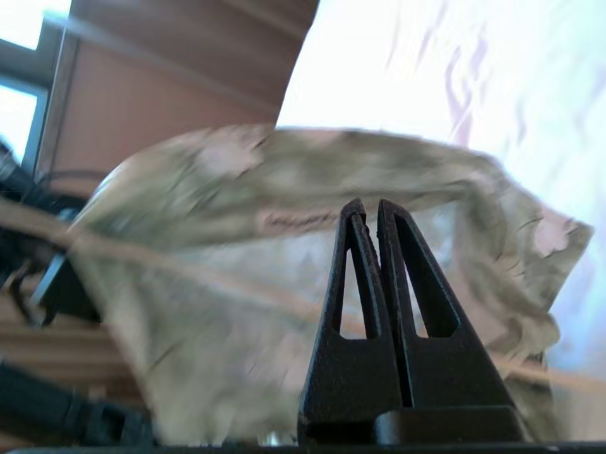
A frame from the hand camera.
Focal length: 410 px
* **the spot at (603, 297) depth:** 251mm.
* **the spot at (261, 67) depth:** 1461mm.
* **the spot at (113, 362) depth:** 1507mm.
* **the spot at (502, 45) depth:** 386mm.
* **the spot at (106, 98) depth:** 1355mm.
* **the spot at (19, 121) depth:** 1303mm.
